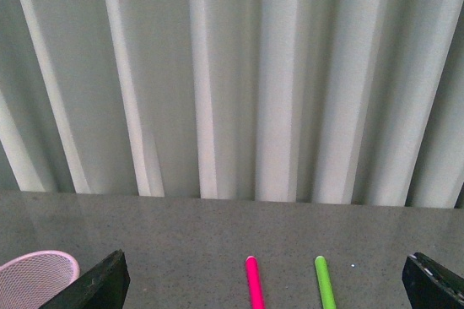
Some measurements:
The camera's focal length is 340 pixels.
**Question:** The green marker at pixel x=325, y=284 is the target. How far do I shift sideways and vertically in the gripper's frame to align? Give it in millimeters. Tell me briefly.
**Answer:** Move 112 mm right and 261 mm down.

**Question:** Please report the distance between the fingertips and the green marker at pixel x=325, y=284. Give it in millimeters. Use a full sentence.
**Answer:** Measured at the fingertips, my distance to the green marker at pixel x=325, y=284 is 372 mm.

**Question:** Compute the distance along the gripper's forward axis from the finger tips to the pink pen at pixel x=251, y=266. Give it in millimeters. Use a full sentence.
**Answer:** The approach depth from the fingertips to the pink pen at pixel x=251, y=266 is about 277 mm.

